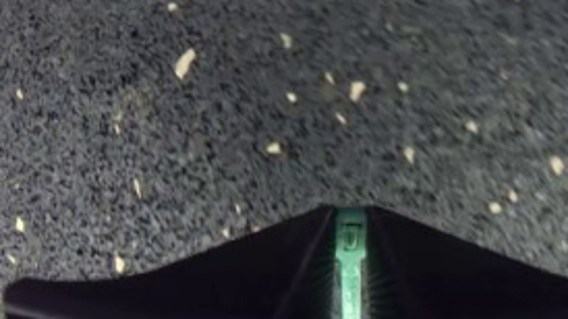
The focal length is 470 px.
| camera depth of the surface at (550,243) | 151 mm |
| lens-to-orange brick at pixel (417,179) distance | no orange brick in view |
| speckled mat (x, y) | (231,54) |
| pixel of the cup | not in frame |
